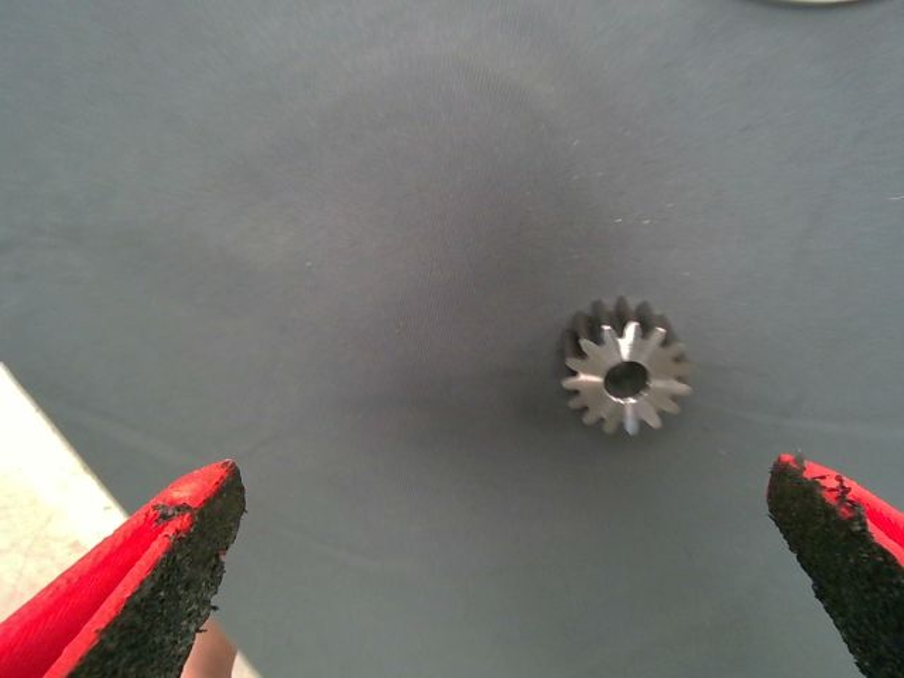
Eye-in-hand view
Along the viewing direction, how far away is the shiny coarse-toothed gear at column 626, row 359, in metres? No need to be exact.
0.17
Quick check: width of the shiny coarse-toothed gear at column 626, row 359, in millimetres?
41
